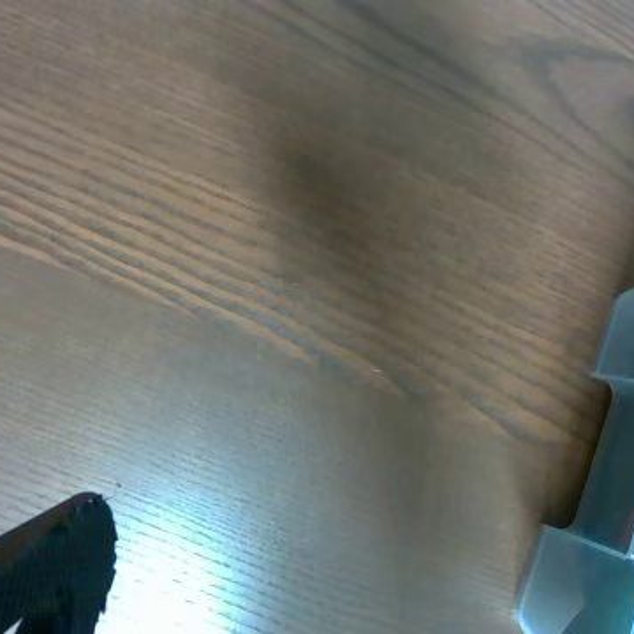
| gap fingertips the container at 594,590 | 0.273 m. |
